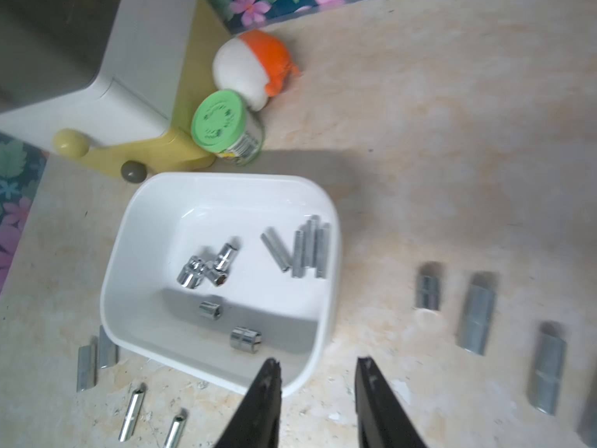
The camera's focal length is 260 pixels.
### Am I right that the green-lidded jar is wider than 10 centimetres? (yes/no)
no

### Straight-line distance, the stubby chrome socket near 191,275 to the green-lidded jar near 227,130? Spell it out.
sixteen centimetres

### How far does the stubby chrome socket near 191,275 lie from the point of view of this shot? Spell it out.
thirty centimetres

